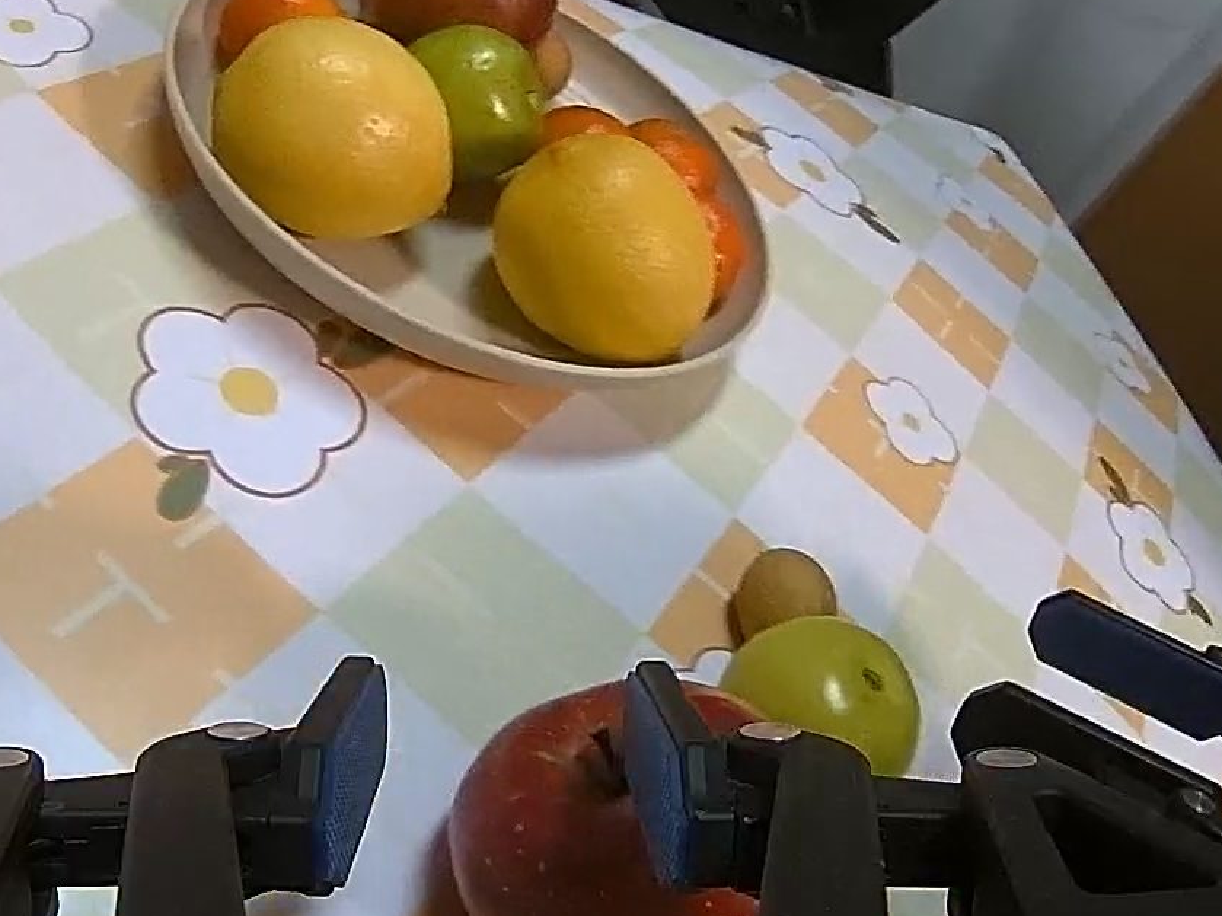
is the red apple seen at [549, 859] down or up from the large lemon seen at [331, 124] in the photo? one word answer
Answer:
down
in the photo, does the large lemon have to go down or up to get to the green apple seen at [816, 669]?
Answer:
down
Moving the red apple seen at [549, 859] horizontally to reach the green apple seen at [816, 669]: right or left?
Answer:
right
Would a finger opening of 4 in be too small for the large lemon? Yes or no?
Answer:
no
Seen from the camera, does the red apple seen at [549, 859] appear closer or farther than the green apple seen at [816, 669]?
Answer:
closer
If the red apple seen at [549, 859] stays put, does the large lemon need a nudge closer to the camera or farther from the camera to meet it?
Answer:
closer
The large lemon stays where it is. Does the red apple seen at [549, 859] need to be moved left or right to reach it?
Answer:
left
